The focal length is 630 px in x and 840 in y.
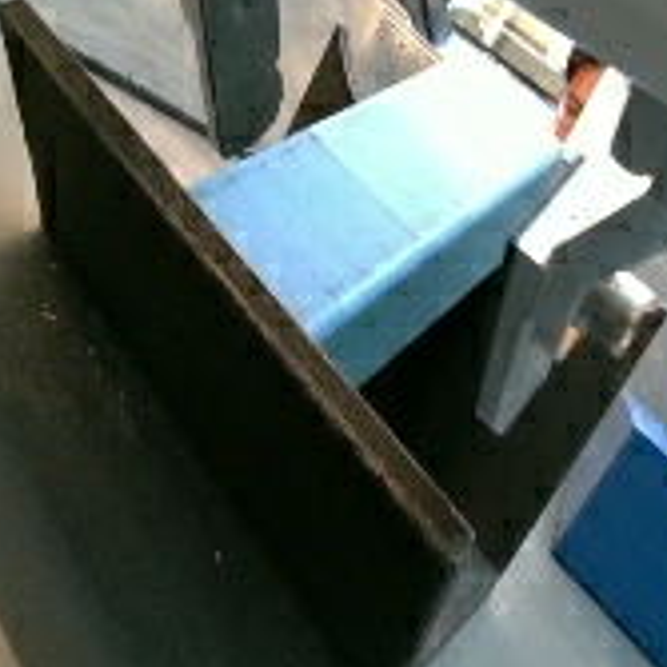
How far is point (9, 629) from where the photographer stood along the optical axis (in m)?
0.075

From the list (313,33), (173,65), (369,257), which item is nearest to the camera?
(369,257)

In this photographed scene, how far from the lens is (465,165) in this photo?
0.150 meters

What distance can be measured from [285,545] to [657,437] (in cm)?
20.6

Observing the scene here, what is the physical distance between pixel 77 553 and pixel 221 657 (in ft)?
0.081

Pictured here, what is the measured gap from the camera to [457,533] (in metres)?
0.078

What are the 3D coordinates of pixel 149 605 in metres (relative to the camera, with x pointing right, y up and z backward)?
(-0.028, -0.031, -0.093)

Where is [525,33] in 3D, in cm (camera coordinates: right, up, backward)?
(101.0, 118.3, -330.7)

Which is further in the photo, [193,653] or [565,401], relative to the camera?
[565,401]

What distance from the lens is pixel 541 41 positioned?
10.697 ft

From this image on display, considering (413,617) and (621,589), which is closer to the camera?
(413,617)

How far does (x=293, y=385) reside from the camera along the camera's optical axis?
0.090 metres

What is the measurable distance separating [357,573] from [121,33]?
29.6 centimetres

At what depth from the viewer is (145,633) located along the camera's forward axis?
0.088 m

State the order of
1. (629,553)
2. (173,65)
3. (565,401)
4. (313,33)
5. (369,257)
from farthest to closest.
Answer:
1. (313,33)
2. (173,65)
3. (629,553)
4. (565,401)
5. (369,257)

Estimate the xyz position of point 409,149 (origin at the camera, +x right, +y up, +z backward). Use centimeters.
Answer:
(1.8, 3.3, -14.9)

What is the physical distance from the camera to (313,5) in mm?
530

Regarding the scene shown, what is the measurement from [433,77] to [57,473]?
0.397ft

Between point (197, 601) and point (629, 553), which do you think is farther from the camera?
point (629, 553)

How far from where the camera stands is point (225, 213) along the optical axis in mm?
125

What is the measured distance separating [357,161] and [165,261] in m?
0.053

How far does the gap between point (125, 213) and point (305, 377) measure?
4.8 centimetres

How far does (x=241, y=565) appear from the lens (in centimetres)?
11.3
